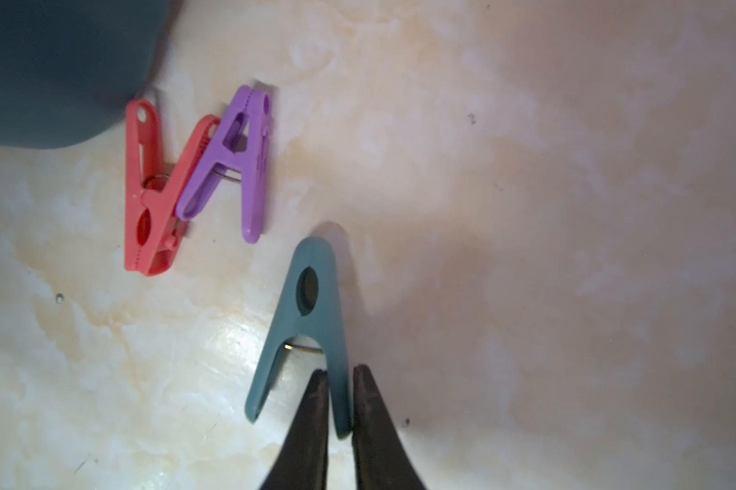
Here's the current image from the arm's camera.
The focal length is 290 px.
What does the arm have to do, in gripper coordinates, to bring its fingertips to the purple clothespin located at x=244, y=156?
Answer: Left: 0.034 m, up: 0.062 m, forward: 0.035 m.
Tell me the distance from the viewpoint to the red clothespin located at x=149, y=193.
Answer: 0.100 m.
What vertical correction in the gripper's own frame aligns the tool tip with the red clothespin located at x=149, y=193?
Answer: Up: 0.051 m.
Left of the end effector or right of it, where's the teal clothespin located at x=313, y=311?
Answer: Left.
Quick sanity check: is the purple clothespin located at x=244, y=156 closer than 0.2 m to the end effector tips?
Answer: Yes.
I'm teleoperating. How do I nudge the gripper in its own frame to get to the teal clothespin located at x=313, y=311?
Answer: Left: 0.011 m, up: 0.021 m, forward: 0.011 m.
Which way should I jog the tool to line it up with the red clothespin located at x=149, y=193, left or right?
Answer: Left.
